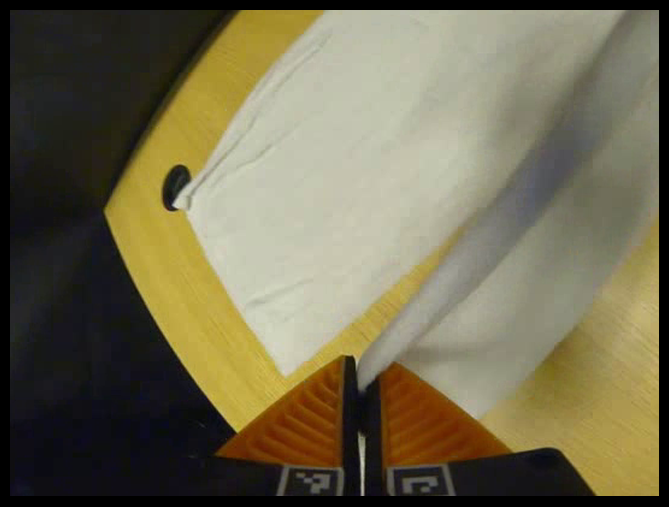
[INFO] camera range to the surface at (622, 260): 0.165 meters
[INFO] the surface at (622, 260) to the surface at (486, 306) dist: 0.082 meters
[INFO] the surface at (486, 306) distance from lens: 0.198 meters
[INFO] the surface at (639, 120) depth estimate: 0.150 meters
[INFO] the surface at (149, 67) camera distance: 0.354 meters
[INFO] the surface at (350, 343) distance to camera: 0.262 meters
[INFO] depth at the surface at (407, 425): 0.095 meters
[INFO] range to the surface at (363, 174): 0.253 meters
